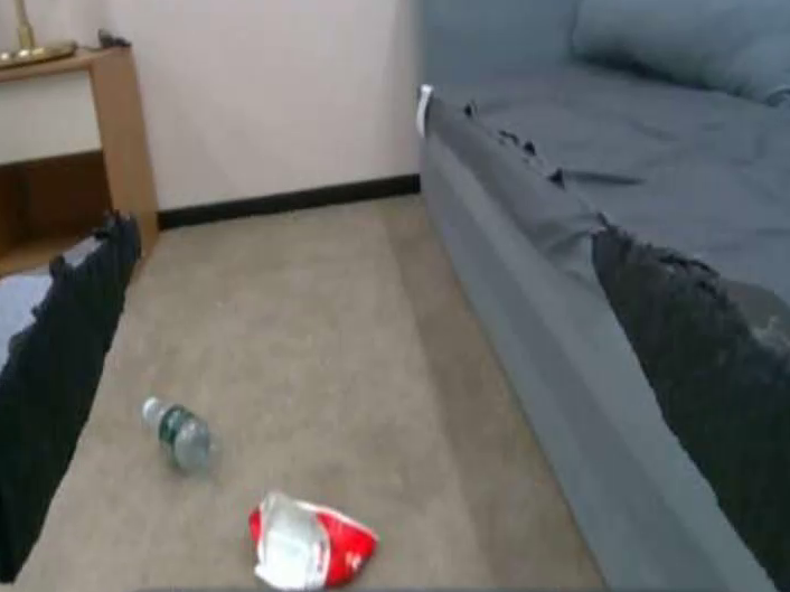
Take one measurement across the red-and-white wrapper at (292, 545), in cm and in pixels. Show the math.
Real span ~ 14.4 cm
Edges: (250, 532), (361, 567)
Span in the image = sqrt((361 - 250)**2 + (567 - 532)**2) = 116 px
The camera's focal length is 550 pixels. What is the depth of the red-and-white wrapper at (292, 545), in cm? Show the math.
Distance = focal length * real span / span in the image = 550 * 14.4 / 116 = 68.3 cm
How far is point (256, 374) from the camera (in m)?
1.032
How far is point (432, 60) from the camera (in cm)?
146.1
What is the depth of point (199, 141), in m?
1.660
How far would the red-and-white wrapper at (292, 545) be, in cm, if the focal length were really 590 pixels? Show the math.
Distance = focal length * real span / span in the image = 590 * 14.4 / 116 = 73.2 cm
